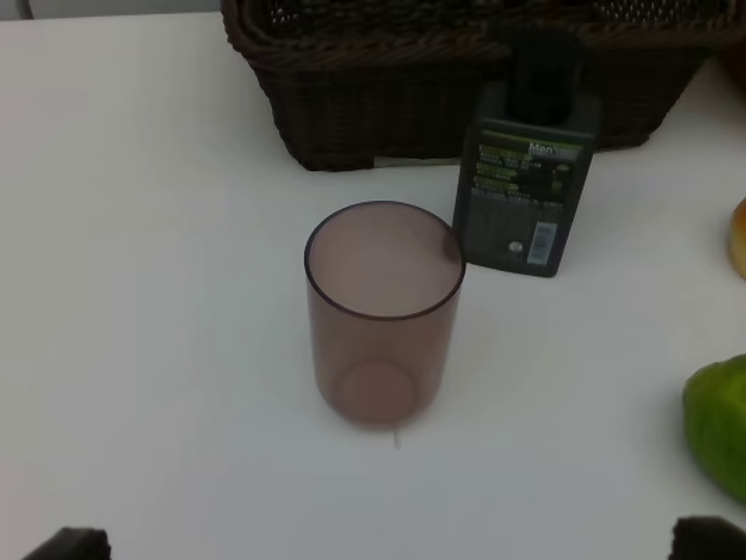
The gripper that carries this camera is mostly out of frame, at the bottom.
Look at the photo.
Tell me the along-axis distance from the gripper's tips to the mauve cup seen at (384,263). 10.6 inches more.
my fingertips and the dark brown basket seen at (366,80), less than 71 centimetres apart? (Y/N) Y
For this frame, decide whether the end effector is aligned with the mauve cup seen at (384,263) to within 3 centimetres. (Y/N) N
